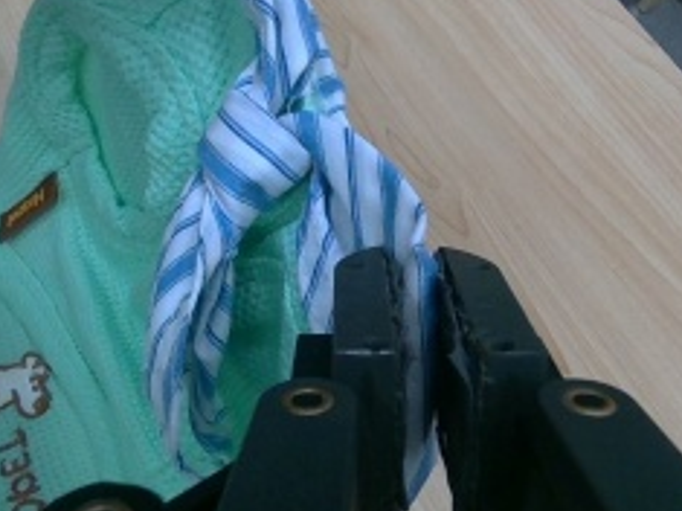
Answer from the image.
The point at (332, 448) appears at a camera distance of 6.2 cm.
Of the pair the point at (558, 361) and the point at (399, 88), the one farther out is the point at (399, 88).
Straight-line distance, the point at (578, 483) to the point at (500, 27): 31.2 cm.
